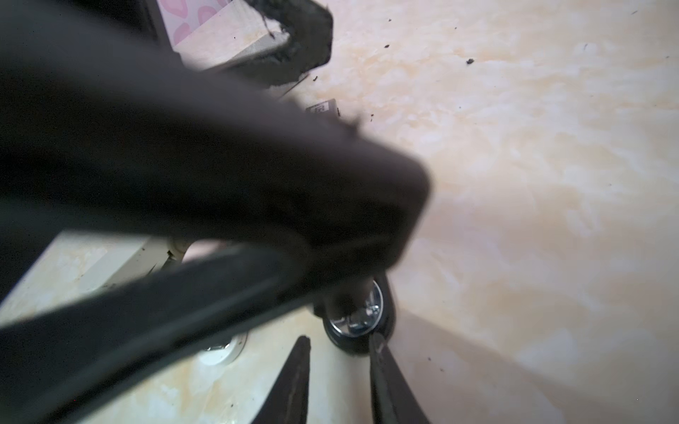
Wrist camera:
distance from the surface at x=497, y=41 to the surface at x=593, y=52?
2.6 inches
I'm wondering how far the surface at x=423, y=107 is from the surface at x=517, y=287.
5.4 inches
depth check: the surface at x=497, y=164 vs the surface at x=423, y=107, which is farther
the surface at x=423, y=107
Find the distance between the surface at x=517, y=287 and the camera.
4.3 inches
